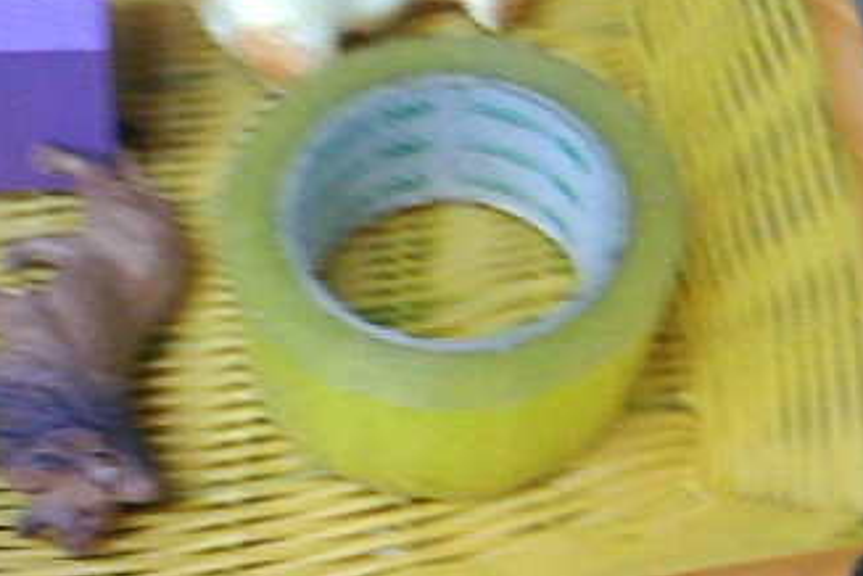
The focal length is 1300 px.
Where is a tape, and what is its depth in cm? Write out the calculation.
Pixel: (407, 122)
Edges: (351, 477), (524, 45)
Apparent size = sqrt((524 - 351)^2 + (477 - 45)^2) = 465 px
Physical size ≈ 12.0 cm
Depth = focal length * physical size / apparent size = 1300 * 12.0 / 465 = 33.5 cm
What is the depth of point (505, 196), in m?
0.364
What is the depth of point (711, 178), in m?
0.351
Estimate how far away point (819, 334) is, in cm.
29.8
